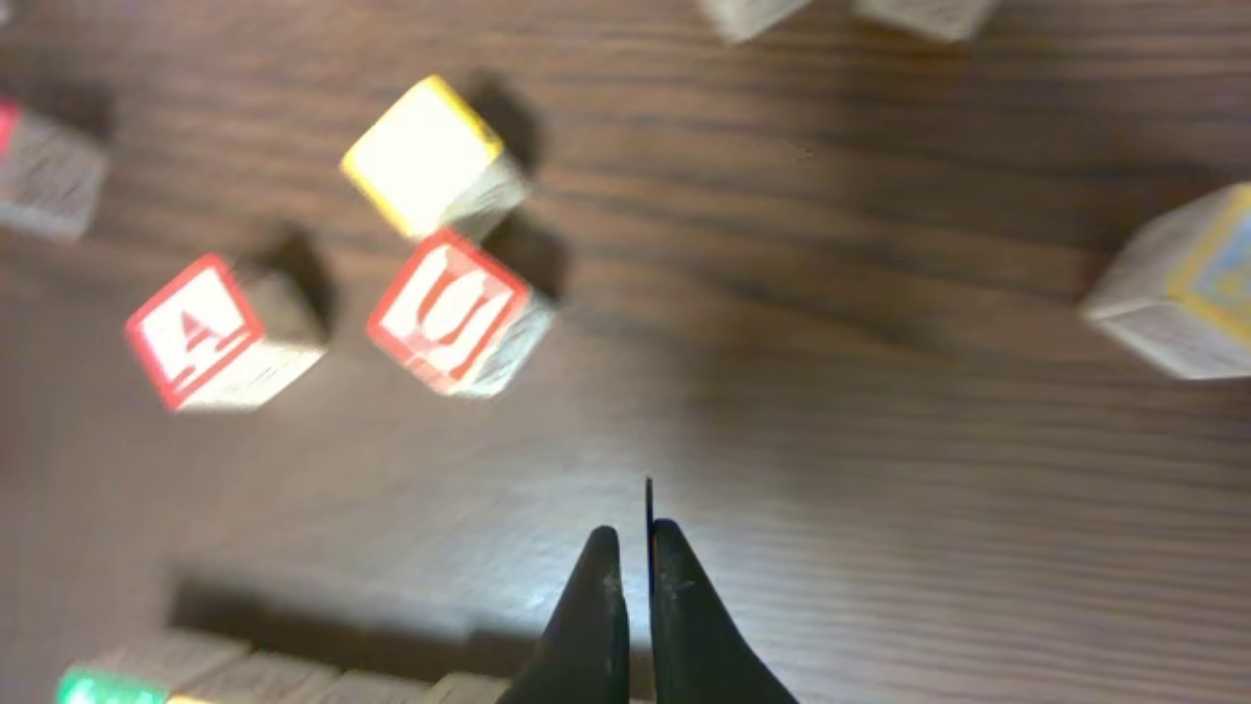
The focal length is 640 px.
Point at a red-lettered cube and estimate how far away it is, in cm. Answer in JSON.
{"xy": [223, 333], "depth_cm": 16.2}
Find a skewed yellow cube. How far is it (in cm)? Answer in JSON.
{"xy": [423, 155], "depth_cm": 15.8}
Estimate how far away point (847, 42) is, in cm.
17.7
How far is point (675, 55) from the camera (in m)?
0.184
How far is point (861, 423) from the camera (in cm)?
16.6
